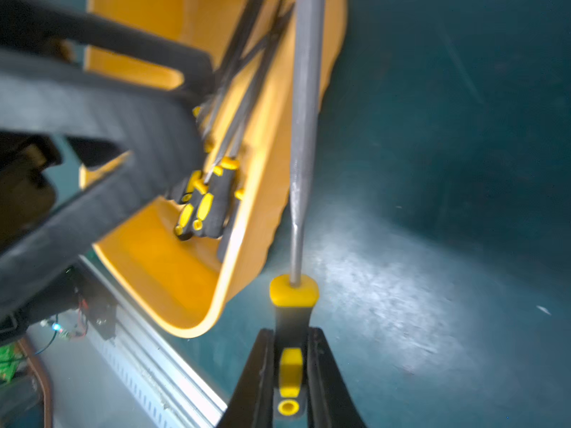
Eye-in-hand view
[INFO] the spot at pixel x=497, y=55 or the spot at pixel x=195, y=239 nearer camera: The spot at pixel x=497, y=55
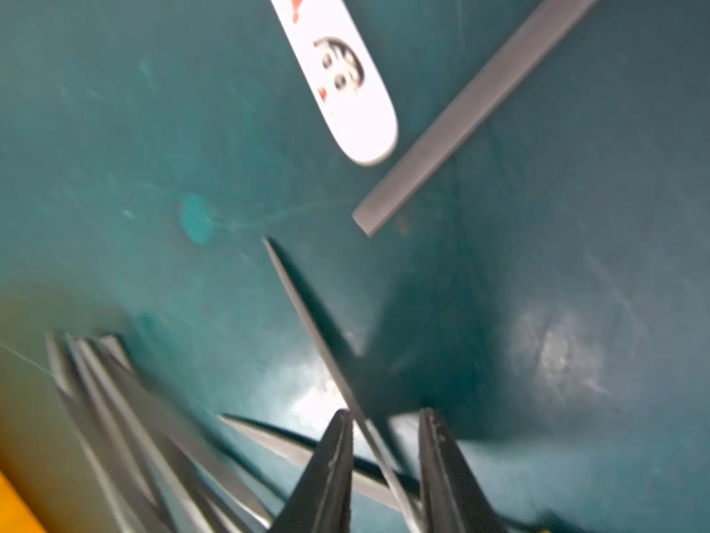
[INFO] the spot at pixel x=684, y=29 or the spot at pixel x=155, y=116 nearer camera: The spot at pixel x=684, y=29
